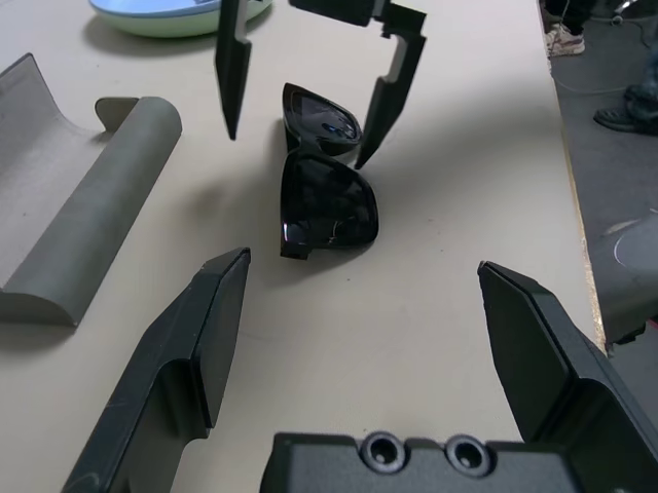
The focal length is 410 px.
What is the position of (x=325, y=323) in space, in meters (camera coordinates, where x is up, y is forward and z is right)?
(-0.033, 0.185, -0.001)

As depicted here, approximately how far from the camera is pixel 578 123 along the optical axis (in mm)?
1518

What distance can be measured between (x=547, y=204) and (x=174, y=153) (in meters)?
0.234

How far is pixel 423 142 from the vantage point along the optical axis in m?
0.270

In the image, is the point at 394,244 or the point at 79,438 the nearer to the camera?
the point at 79,438

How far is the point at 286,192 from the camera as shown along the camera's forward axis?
0.209 meters

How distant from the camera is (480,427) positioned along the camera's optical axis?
0.508 ft

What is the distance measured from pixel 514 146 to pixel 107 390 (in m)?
0.268

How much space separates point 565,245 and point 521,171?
6.1 cm

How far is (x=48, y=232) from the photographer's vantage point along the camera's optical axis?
183 millimetres

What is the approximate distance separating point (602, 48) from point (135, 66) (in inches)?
87.34

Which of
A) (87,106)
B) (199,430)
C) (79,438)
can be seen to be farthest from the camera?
(87,106)

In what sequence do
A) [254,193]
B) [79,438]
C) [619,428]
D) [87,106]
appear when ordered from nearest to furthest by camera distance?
1. [619,428]
2. [79,438]
3. [254,193]
4. [87,106]

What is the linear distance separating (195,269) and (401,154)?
147mm

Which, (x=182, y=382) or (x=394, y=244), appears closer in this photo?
(x=182, y=382)

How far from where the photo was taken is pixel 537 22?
0.386m

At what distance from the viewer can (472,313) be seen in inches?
7.37

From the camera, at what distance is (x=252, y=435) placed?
6.07 inches

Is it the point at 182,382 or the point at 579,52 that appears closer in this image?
the point at 182,382

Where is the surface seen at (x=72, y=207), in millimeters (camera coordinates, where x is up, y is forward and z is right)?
(21, 193, -123)

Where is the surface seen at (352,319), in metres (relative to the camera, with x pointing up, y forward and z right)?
(-0.032, 0.186, 0.011)

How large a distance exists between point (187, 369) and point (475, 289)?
5.98 inches

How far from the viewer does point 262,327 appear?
0.604ft
